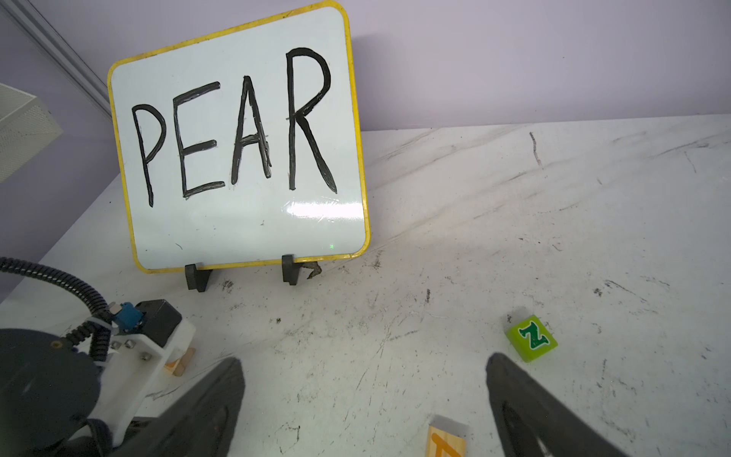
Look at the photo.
Which way should the gripper drift, left or right, to steer clear of the whiteboard at (x=232, y=202)?
right
Turn the image a quarter turn counterclockwise. Which of the block at (x=442, y=443) or the green cube at (x=531, y=340) would then be further right?
the block
Would the green cube at (x=531, y=340) be on the right or left hand side of a person looking over the camera's shoulder?
right
